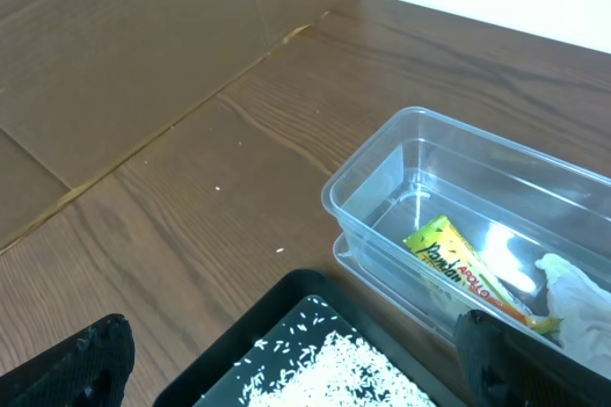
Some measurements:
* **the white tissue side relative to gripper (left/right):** right
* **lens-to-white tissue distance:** 26.6 cm
